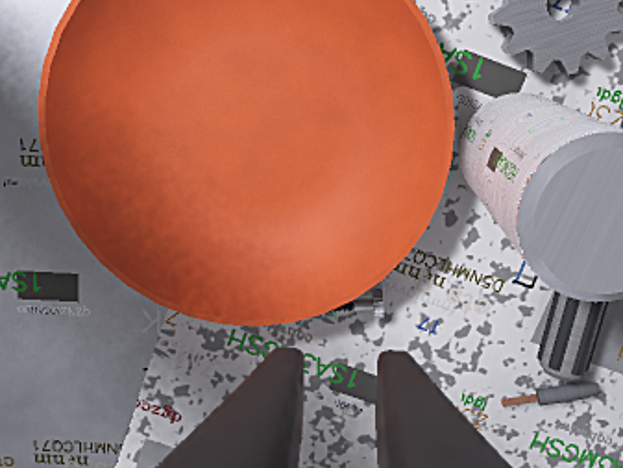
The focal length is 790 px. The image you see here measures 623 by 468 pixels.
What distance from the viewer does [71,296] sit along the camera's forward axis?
1.280 ft

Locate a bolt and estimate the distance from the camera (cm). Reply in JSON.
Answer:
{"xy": [366, 306], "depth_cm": 37.3}

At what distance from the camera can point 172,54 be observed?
35.2 cm

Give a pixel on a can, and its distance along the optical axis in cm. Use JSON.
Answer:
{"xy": [577, 195], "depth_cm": 23.0}

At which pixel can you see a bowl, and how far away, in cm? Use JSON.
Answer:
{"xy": [246, 117], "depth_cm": 35.8}

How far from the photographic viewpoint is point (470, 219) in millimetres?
371

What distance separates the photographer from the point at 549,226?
233mm

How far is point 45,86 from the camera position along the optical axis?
330mm

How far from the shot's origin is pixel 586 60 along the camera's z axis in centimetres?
34.9

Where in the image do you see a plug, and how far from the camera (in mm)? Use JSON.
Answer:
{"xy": [555, 394], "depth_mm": 384}

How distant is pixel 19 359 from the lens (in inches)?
15.75

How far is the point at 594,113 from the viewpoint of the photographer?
13.98 inches
